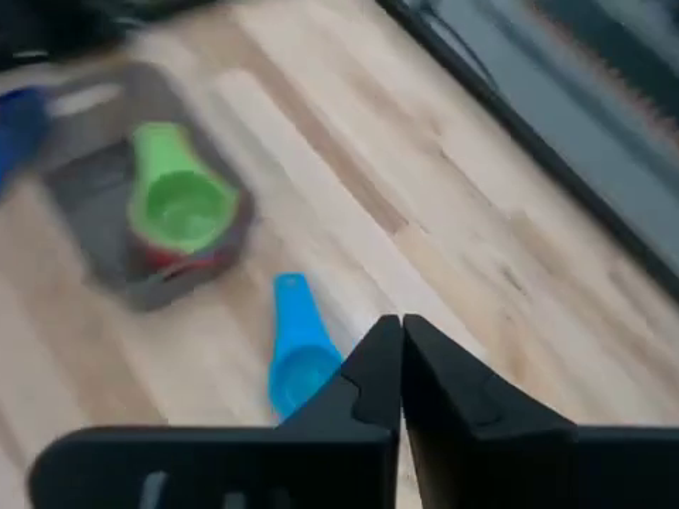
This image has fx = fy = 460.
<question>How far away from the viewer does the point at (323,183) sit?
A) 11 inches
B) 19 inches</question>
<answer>B)</answer>
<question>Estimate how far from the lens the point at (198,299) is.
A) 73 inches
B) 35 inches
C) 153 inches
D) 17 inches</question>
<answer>D)</answer>
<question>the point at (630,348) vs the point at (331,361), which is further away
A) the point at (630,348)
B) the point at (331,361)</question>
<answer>A)</answer>
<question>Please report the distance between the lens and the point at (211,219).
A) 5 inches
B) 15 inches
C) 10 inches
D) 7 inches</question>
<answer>B)</answer>
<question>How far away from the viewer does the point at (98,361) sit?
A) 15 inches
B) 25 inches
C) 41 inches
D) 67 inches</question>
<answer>A)</answer>
